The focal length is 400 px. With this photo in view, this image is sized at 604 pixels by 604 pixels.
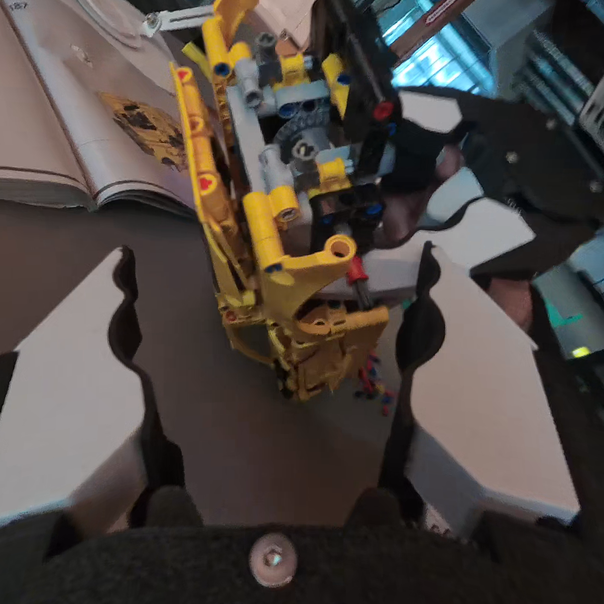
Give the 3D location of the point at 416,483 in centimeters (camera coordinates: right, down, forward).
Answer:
(2.0, 3.2, 7.6)

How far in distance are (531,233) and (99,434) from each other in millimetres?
176

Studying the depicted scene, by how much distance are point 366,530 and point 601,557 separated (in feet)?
0.10

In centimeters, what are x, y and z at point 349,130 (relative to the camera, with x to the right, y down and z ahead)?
(1.4, -5.1, 11.7)

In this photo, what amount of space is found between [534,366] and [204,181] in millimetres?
98

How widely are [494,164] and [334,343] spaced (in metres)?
0.12

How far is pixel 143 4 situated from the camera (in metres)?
2.65

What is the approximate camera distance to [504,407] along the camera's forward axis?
77mm

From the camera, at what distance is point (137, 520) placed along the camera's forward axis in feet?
0.51

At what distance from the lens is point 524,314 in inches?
8.97

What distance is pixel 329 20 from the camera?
0.392 ft

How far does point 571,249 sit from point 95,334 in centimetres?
18.5

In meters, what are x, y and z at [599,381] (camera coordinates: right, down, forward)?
(0.884, 0.226, 1.273)

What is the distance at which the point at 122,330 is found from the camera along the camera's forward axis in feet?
0.30

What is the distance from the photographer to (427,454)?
71 millimetres

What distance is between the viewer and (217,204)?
0.390 ft

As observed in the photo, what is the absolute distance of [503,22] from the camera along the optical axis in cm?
483.4
